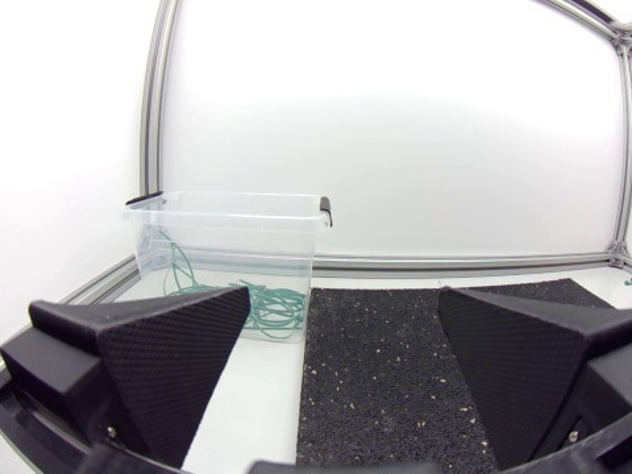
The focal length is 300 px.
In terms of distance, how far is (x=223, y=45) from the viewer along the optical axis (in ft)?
1.75

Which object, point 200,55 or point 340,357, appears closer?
point 340,357

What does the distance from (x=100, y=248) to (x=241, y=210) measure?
0.29 m

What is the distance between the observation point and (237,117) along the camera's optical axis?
22.71 inches

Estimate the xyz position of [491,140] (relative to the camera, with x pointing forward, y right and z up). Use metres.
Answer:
(0.564, 0.395, 0.215)

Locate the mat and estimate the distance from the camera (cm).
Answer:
(381, 375), 30.4 cm

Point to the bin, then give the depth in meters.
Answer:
[231,225], 0.323 meters

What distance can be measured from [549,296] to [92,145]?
0.90 metres

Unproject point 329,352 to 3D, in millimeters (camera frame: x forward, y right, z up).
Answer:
(351, 15, -143)

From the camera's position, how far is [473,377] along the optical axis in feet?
0.21

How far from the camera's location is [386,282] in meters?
0.59

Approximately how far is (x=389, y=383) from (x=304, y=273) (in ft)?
0.52

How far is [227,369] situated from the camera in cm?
32.3

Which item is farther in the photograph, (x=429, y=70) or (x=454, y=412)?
(x=429, y=70)

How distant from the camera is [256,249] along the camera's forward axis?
1.106 feet

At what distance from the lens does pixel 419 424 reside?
229 mm

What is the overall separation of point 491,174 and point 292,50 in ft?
1.71

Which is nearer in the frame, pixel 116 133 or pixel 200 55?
pixel 116 133

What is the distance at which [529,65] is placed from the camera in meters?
0.50
